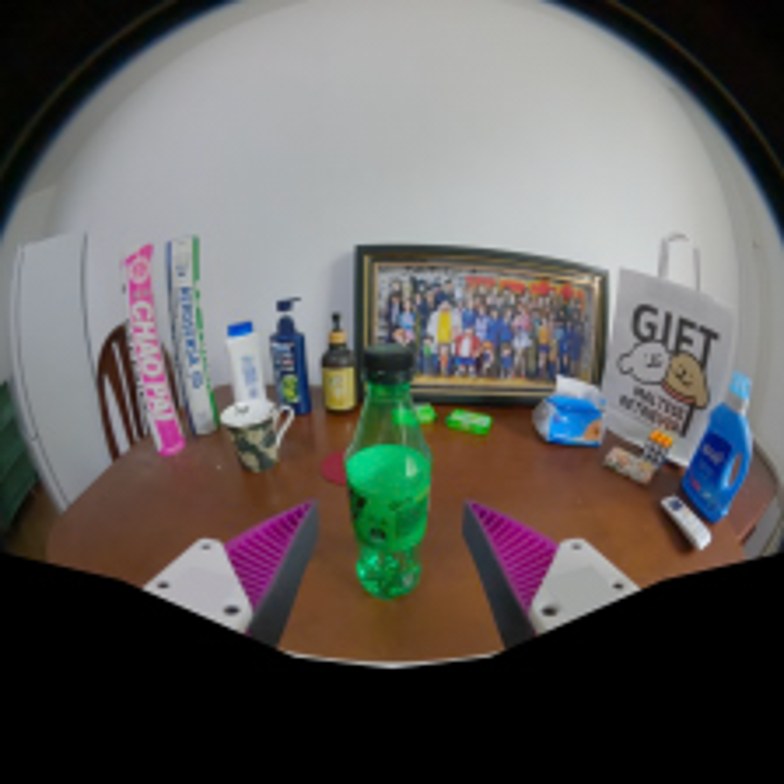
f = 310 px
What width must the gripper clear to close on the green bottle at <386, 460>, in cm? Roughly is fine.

5 cm

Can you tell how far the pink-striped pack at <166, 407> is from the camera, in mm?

443 mm

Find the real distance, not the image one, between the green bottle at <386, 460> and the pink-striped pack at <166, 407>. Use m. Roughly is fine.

0.48 m

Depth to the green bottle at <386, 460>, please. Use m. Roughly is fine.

0.19 m

